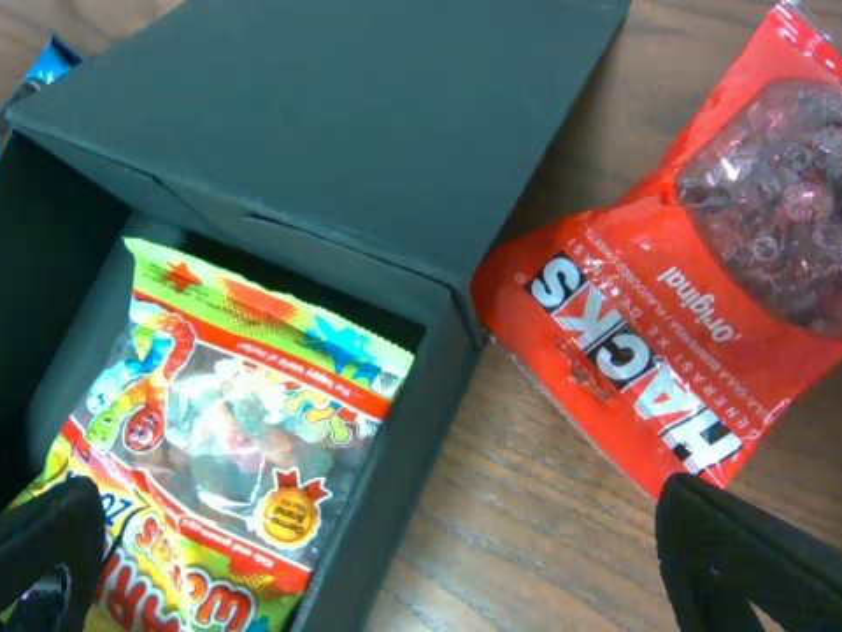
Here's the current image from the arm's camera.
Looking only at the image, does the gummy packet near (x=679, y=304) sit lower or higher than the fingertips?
higher
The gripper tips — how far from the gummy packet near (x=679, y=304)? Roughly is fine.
approximately 146 millimeters
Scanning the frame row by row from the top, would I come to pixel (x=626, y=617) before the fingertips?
no
